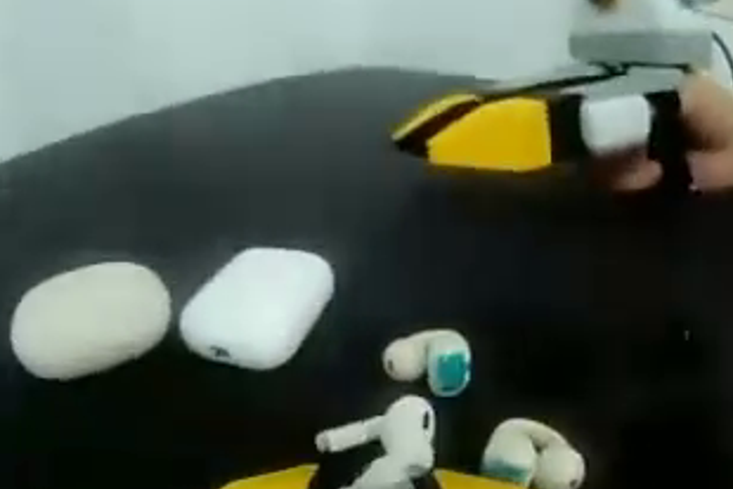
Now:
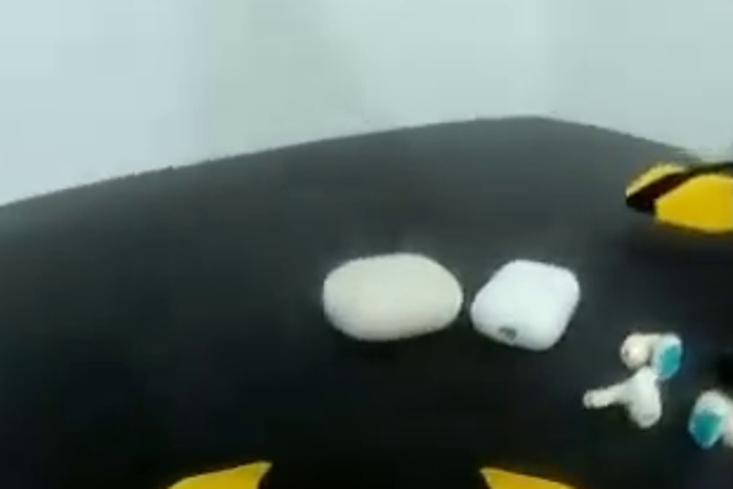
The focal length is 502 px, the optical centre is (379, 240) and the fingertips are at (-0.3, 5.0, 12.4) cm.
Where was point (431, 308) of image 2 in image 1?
[131, 328]
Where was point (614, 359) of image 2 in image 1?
[376, 374]
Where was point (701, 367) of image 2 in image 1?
[505, 370]
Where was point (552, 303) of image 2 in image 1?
[284, 304]
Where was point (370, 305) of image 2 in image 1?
[51, 339]
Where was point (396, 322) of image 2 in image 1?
[88, 352]
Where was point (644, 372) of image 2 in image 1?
[410, 395]
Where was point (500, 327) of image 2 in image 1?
[211, 344]
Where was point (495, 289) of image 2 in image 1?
[211, 293]
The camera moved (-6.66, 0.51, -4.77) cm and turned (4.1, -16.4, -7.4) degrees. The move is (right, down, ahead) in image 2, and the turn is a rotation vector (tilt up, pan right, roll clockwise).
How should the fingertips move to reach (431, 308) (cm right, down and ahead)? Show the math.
Match in image 1: (131, 328)
Lens distortion: too large to triangulate
Depth by eye ≈ 21.5 cm
Right of the camera = (x - centre x) × depth / focal length = (431 - 379) × 21.5 / 502 = 2.2 cm
Down from the camera = (y - centre y) × depth / focal length = (308 - 240) × 21.5 / 502 = 2.9 cm
From the fingertips = (right, down, depth) - fingertips = (2.2, 2.9, 21.5) - (-0.3, 5.0, 12.4) = (2.5, -2.1, 9.1) cm
If I closed now, would that point be between the fingertips? no
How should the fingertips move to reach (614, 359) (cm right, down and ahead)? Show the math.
Match in image 1: (376, 374)
Lens distortion: too large to triangulate
Depth by eye ≈ 20.2 cm
Right of the camera ≈ 10.5 cm
Down from the camera ≈ 5.3 cm
From the fingertips = (right, down, depth) - fingertips = (10.5, 5.3, 20.2) - (-0.3, 5.0, 12.4) = (10.8, 0.3, 7.8) cm
If I closed now, would that point be between the fingertips? no
